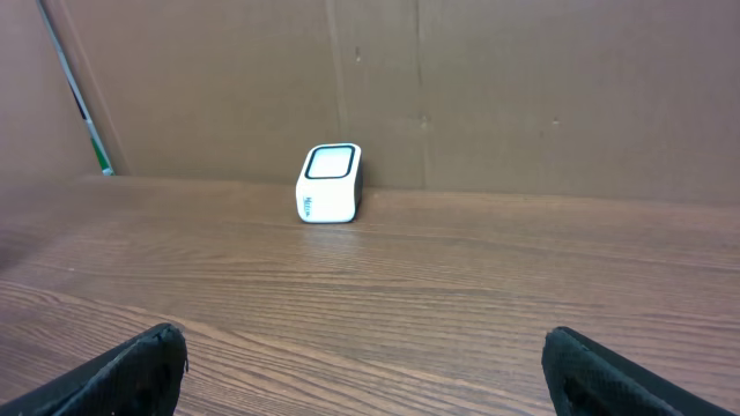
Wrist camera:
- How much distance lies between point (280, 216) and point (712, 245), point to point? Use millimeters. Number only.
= 563
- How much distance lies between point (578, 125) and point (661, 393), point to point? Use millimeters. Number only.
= 544
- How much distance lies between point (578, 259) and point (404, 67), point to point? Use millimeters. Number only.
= 364
